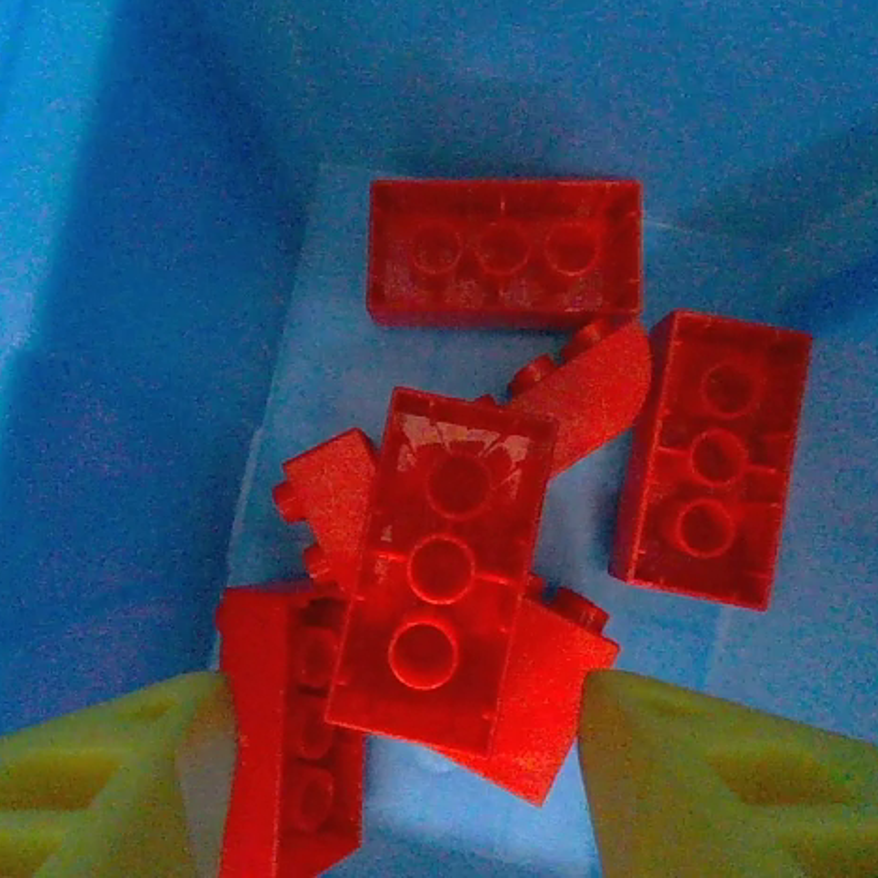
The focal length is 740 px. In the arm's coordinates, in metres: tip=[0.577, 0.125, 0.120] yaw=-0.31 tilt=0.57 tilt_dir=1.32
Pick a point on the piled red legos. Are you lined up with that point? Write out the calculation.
Piled red legos: at (439, 569)
Going straight down, the gripper lands at: (413, 648)
Offset right in the picture: about 0.005 m
Offset up in the picture: about 0.014 m
Picture right, in the arm's axes = (cos(yaw), sin(yaw)) = (cos(-0.31), sin(-0.31)) = (0.952, -0.305)
Picture up, in the arm's axes = (-sin(yaw), cos(yaw)) = (0.305, 0.952)
Move = offset right * picture right + offset up * picture up = 0.005 * (0.952, -0.305) + 0.014 * (0.305, 0.952) = (0.009, 0.012) m
New position = tip + move = (0.577, 0.125) + (0.009, 0.012) = (0.586, 0.137) m
Length of the move = sqrt(0.009^2 + 0.012^2) = 0.015 m
Lined up (within 0.02 m)? 0.015 < 0.02, so yes
